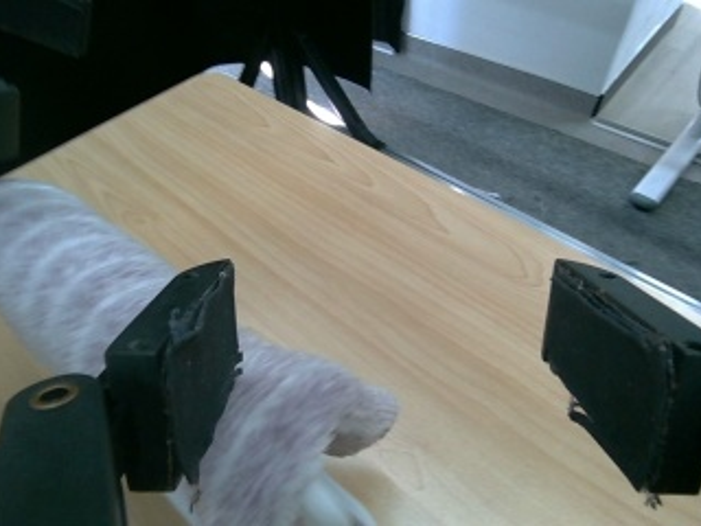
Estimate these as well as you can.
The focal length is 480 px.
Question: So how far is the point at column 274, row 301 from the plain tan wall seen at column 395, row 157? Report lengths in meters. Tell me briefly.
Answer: I can't answer that: there isn't a plain tan wall in the photo.

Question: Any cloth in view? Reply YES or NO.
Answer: YES

